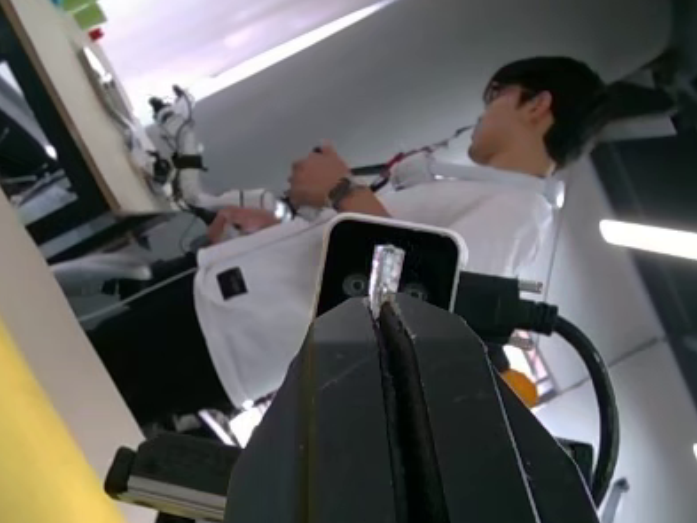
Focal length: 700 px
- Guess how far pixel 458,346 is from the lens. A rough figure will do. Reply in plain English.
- Pixel 458,346 appears at a camera distance of 0.08 m.
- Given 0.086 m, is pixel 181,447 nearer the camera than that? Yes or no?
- No
